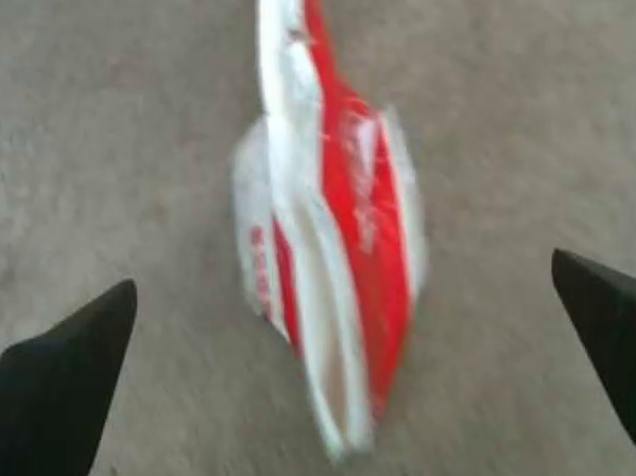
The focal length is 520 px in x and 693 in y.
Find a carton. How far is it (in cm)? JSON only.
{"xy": [331, 239], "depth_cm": 16.9}
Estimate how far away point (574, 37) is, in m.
0.271
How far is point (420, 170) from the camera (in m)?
0.249
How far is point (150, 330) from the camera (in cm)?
22.4
